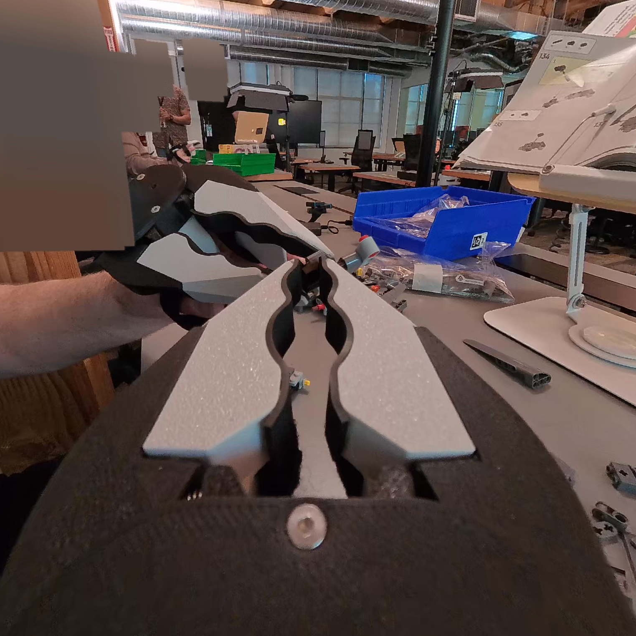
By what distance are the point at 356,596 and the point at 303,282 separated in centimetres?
10.9

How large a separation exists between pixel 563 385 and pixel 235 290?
1.052 ft

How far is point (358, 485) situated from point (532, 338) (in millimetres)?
285

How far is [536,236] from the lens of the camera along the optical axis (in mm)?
3594

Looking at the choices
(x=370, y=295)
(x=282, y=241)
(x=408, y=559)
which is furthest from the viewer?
(x=282, y=241)

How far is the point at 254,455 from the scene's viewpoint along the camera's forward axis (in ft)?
0.24

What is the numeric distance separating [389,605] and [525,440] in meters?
0.04

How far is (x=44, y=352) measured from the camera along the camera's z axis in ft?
1.02

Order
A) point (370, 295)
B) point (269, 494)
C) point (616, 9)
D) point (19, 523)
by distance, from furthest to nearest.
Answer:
point (616, 9)
point (19, 523)
point (269, 494)
point (370, 295)

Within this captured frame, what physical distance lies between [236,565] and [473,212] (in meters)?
0.64

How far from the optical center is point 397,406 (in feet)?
0.24

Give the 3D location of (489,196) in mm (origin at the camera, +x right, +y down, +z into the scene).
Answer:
(376, -273, 730)

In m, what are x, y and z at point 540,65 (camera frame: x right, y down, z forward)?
(0.296, -0.339, 0.429)

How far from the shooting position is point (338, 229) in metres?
0.82

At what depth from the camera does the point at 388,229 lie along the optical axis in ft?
2.07

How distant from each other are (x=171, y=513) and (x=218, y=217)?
0.17 meters

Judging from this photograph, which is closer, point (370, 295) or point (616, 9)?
point (370, 295)

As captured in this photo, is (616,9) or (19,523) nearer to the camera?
(19,523)

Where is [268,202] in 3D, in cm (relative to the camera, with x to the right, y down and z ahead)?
(-2.8, -6.7, 18.5)

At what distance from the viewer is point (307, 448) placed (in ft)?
0.83

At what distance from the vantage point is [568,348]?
1.213ft

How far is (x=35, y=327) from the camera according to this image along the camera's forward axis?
0.979 ft

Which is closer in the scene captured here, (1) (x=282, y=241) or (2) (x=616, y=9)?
(1) (x=282, y=241)
